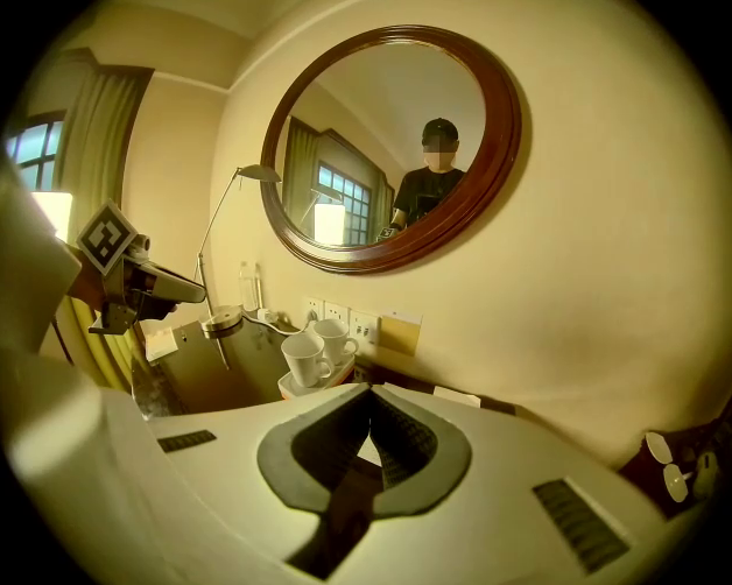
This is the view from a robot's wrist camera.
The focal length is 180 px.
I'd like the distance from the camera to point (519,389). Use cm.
about 30.2 centimetres

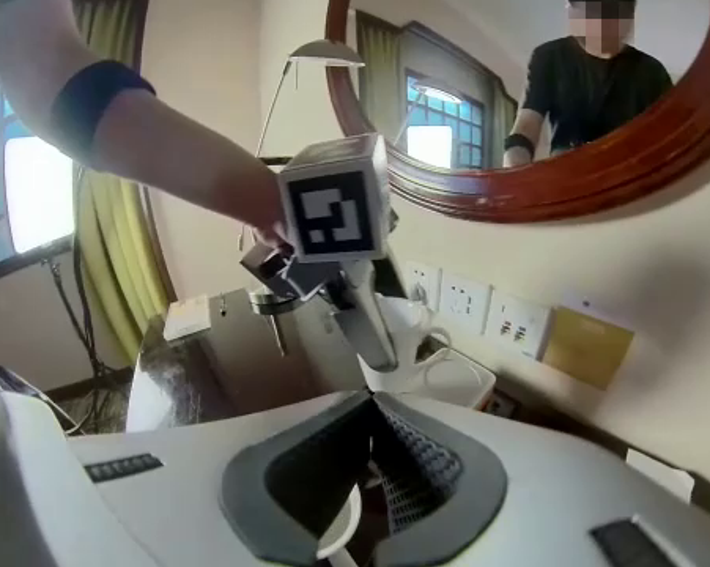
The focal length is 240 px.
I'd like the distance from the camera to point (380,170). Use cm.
about 13.9 centimetres

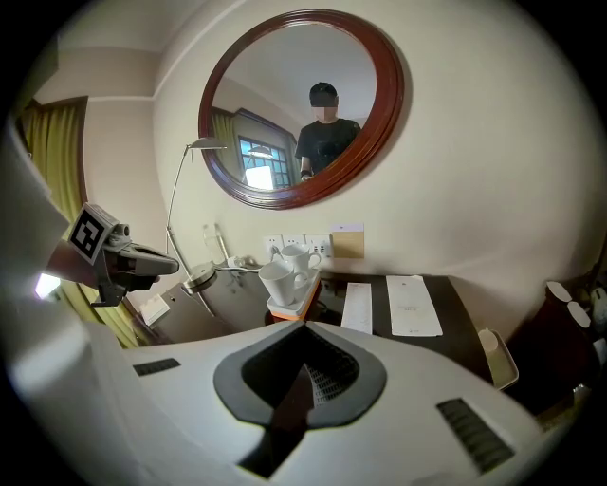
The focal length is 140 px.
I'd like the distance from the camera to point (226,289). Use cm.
about 50.3 centimetres

